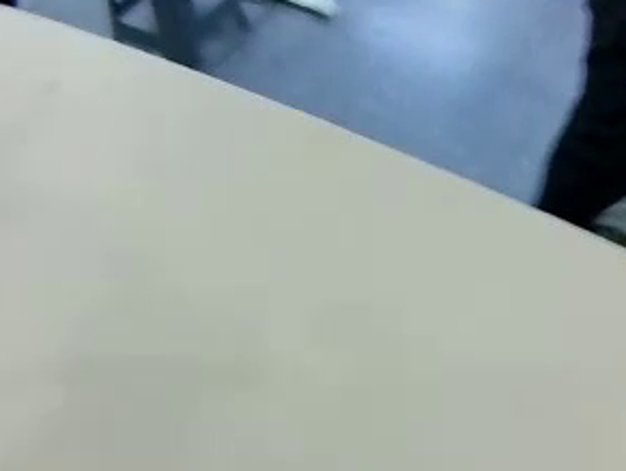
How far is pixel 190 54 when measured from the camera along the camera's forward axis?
2.288 m

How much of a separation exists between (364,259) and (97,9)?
6.962 feet

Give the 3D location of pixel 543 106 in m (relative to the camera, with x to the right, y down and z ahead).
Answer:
(0.641, -0.371, 2.104)

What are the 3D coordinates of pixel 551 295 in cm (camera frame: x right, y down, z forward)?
(21.2, 5.1, 66.8)

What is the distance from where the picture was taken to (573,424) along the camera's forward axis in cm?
59.0

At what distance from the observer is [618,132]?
47.23 inches

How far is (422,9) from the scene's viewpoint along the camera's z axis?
242.3 centimetres

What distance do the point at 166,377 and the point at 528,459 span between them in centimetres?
30.9

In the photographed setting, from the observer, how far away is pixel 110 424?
2.056 ft

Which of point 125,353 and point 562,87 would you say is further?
point 562,87

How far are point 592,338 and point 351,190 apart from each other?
10.71 inches

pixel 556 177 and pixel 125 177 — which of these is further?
pixel 556 177

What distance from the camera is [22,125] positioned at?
87.6cm

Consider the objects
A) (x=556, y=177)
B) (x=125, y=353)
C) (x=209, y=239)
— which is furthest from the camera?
(x=556, y=177)

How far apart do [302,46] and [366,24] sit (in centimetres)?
22.1

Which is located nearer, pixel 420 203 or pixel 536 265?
pixel 536 265

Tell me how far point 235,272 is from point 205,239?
0.051 meters

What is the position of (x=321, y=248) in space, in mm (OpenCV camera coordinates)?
(8, 12, 721)

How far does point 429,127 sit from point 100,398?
1580mm

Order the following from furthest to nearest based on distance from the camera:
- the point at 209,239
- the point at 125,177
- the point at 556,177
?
the point at 556,177
the point at 125,177
the point at 209,239

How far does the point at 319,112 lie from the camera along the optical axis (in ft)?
7.072

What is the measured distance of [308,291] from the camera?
0.692 m

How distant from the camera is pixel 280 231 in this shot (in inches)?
29.12
